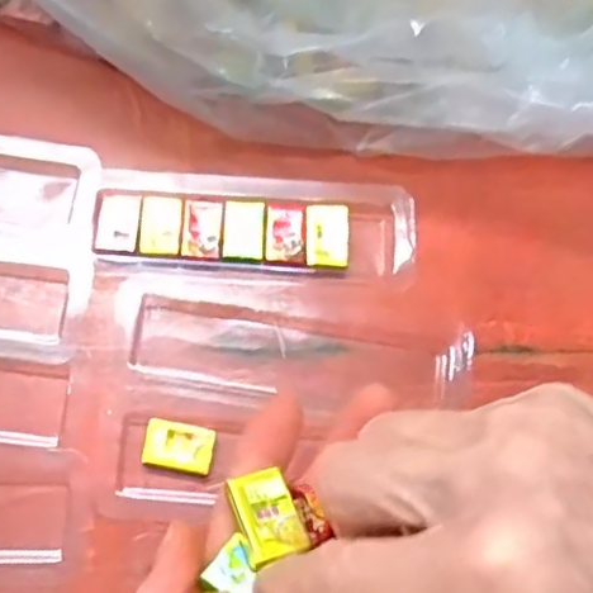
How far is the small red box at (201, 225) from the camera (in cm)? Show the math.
Opposite edges: (201, 200), (201, 259)
Physical size: about 2.4 cm
Size in the image = 259 - 200 = 59 px
Focal length: about 750 px
Distance = focal length * physical size / size in the image = 750 * 2.4 / 59 = 30.5 cm
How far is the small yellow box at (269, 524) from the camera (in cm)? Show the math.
Opposite edges: (252, 471), (283, 557)
Physical size: about 2.6 cm
Size in the image = sqrt((283 - 252)^2 + (557 - 471)^2) = 91 px
Distance = focal length * physical size / size in the image = 750 * 2.6 / 91 = 21.4 cm
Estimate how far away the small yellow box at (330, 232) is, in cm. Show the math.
Opposite edges: (327, 204), (327, 267)
Physical size: about 2.6 cm
Size in the image = 267 - 204 = 63 px
Distance = focal length * physical size / size in the image = 750 * 2.6 / 63 = 31.0 cm
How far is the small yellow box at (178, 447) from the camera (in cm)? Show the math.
Opposite edges: (144, 440), (213, 453)
Physical size: about 2.6 cm
Size in the image = sqrt((213 - 144)^2 + (453 - 440)^2) = 70 px
Distance = focal length * physical size / size in the image = 750 * 2.6 / 70 = 27.9 cm
